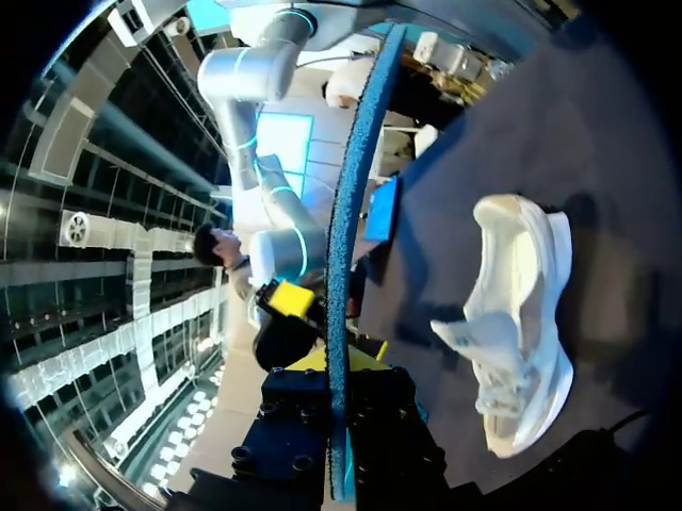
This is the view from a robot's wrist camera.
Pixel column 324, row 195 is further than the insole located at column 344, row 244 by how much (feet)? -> 6.7 feet
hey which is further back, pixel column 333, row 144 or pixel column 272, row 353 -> pixel column 333, row 144
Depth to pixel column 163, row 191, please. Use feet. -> 13.1 feet
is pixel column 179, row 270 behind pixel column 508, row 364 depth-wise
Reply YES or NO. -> YES
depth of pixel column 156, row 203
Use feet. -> 12.6 feet
